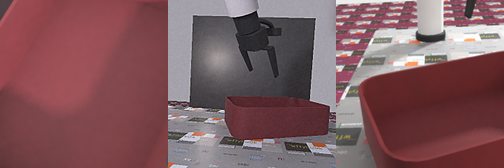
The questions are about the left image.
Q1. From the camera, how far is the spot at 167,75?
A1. 0.287 metres.

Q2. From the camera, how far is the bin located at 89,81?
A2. 0.297 metres.

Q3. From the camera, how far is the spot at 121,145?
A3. 0.274 metres.

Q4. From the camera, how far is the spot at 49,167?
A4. 0.277 metres.

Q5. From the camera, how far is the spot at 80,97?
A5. 0.294 metres.

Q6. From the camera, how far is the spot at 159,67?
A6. 0.291 metres.

